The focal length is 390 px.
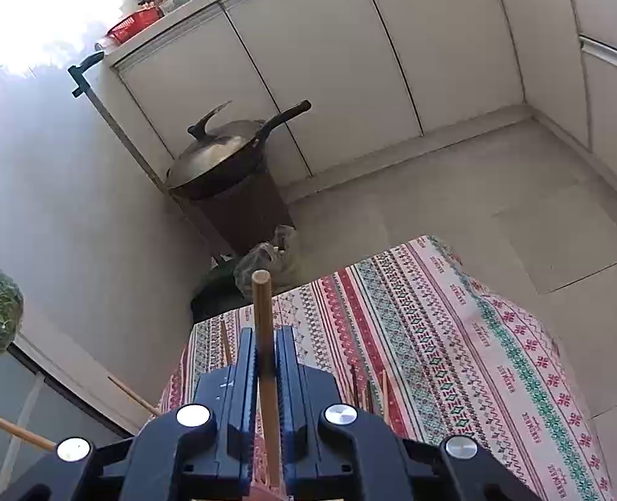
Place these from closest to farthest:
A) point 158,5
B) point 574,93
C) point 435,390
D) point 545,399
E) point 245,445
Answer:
point 245,445 < point 545,399 < point 435,390 < point 574,93 < point 158,5

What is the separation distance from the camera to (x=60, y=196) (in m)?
0.70

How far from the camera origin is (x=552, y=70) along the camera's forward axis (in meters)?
0.84

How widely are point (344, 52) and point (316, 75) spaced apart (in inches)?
4.39

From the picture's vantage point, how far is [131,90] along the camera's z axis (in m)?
1.07

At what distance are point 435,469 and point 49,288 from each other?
746 millimetres

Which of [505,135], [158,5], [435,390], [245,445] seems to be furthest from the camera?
[158,5]

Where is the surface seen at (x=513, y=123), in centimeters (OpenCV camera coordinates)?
(73.8, -44.1, 117.9)

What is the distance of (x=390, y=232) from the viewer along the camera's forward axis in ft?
3.54

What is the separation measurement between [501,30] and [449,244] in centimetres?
71.5

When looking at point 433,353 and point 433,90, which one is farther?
point 433,90

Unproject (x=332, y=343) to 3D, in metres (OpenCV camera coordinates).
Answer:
(0.035, 0.130, 0.531)

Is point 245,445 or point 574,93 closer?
point 245,445

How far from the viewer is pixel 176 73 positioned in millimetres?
1050

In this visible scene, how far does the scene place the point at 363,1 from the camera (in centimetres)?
93.0

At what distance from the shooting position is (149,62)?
1.02m

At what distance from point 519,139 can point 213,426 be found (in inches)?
53.35

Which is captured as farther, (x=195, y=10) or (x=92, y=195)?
(x=195, y=10)

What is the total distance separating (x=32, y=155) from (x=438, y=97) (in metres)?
1.15

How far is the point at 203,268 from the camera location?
48.02 inches

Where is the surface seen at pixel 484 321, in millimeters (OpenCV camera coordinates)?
(231, 92, 461)

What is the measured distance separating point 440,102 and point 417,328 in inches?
35.87

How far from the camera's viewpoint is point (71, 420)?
0.47 metres
